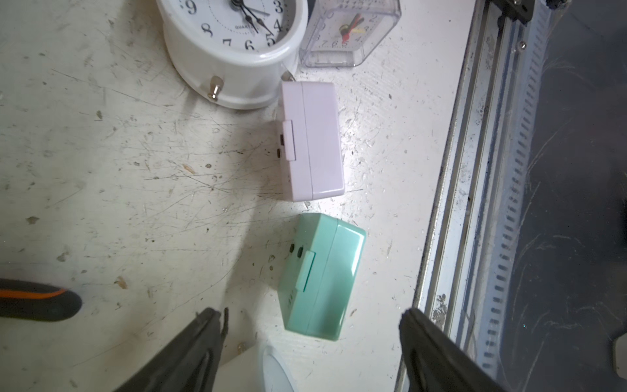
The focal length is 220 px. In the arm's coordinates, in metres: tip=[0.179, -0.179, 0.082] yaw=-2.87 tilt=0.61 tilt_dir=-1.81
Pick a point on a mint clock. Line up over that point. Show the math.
Mint clock: pixel (322, 271)
Where the gripper would land: (300, 301)
Offset right in the picture: about 0.012 m
Offset up in the picture: about 0.013 m
Picture right, in the arm's axes = (cos(yaw), sin(yaw)) = (cos(-2.87), sin(-2.87)) = (-0.963, -0.268)
Picture up, in the arm's axes = (-sin(yaw), cos(yaw)) = (0.268, -0.963)
Move = offset right * picture right + offset up * picture up = 0.012 * (-0.963, -0.268) + 0.013 * (0.268, -0.963) = (-0.008, -0.016) m
New position = tip + move = (0.179, -0.179) + (-0.008, -0.016) = (0.171, -0.195) m
Length of the move = sqrt((-0.008)^2 + (-0.016)^2) = 0.018 m
Lined up already (within 0.02 m)? 0.018 < 0.02, so yes
